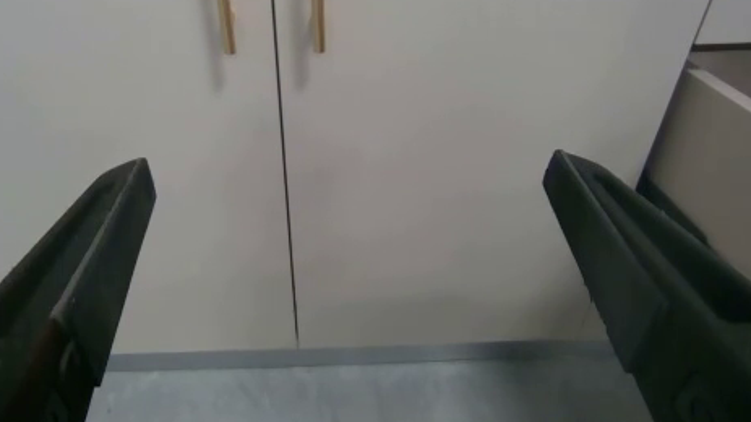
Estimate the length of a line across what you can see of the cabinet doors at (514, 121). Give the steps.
True size ≈ 39.9 cm
Edge pixels: (286, 121), (659, 121)
Apparent size = 659 − 286 = 373 px
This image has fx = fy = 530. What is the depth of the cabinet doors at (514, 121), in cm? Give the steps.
Depth = focal length × true size / apparent size = 530 × 39.9 / 373 = 56.7 cm
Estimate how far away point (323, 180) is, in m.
0.60
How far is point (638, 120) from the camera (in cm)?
56.2
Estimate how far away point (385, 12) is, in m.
0.49
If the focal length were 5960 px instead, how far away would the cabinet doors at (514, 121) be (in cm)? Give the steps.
Depth = focal length × true size / apparent size = 5960 × 39.9 / 373 = 637.5 cm
